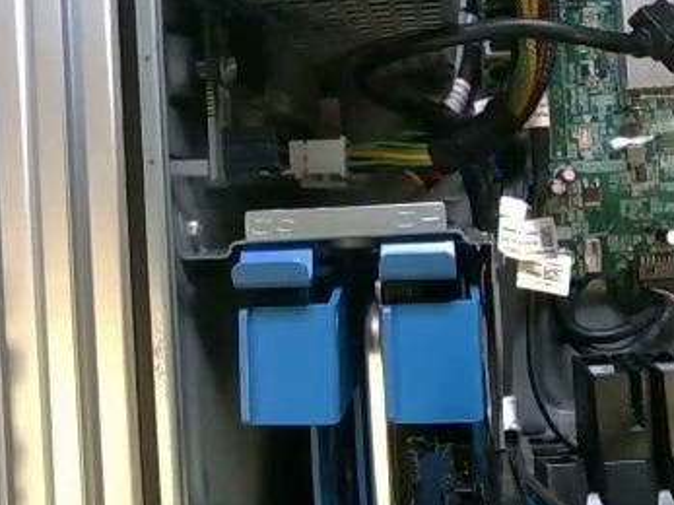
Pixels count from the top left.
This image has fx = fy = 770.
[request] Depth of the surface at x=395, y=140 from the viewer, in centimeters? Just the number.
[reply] 23
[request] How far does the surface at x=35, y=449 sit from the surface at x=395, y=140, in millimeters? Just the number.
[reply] 228
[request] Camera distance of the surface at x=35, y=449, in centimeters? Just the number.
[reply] 36
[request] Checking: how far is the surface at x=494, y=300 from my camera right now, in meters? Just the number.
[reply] 0.17
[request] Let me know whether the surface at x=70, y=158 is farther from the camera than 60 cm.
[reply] no
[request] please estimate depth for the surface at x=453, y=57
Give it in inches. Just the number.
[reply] 12
